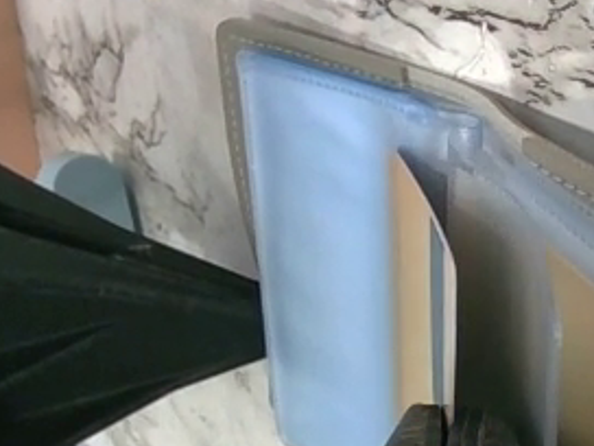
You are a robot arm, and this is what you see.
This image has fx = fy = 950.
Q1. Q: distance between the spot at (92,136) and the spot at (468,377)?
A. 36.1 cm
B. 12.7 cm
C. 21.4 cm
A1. C.

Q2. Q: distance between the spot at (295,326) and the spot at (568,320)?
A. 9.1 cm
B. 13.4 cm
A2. A.

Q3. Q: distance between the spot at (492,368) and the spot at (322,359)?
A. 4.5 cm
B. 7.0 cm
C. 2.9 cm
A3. B.

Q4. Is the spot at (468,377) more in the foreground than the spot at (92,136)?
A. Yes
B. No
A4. A.

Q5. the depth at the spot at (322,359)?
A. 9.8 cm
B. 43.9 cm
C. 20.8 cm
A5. C.

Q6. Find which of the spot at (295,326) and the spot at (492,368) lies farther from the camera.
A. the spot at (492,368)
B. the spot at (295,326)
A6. B.

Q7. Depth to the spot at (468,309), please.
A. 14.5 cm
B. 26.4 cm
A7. A.

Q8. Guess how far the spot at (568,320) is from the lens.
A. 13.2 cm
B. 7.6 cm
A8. A.

